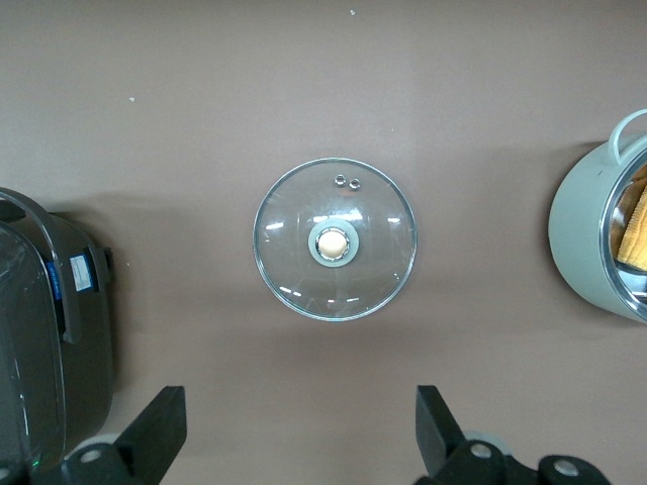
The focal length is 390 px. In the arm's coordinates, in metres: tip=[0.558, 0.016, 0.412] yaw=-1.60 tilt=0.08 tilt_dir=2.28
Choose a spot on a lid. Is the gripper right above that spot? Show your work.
Lid: pixel (335, 239)
Going straight down, the gripper lands at: (334, 255)
Gap right in the picture: about 0.000 m
Gap up in the picture: about 0.021 m
Picture right, in the arm's axes = (cos(yaw), sin(yaw)) = (cos(-1.60), sin(-1.60)) = (-0.029, -1.000)
Picture up, in the arm's axes = (-sin(yaw), cos(yaw)) = (1.000, -0.029)
Move = gap right * picture right + gap up * picture up = 0.000 * (-0.029, -1.000) + 0.021 * (1.000, -0.029) = (0.021, -0.001) m
Goal = tip + move = (0.558, 0.016) + (0.021, -0.001) = (0.579, 0.015) m
Distance to move = sqrt(0.021^2 + (-0.001)^2) = 0.021 m
Lined up (within 0.02 m)? 0.021 >= 0.02, so no
